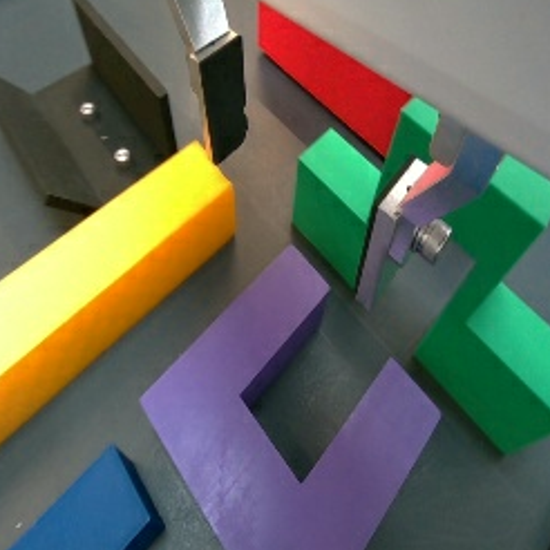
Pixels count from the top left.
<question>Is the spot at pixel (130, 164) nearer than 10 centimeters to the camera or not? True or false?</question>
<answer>false</answer>
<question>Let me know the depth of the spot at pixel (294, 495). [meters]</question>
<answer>0.145 meters or so.</answer>
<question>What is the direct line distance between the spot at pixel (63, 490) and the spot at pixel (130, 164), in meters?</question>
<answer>Best guess: 0.160 meters.</answer>
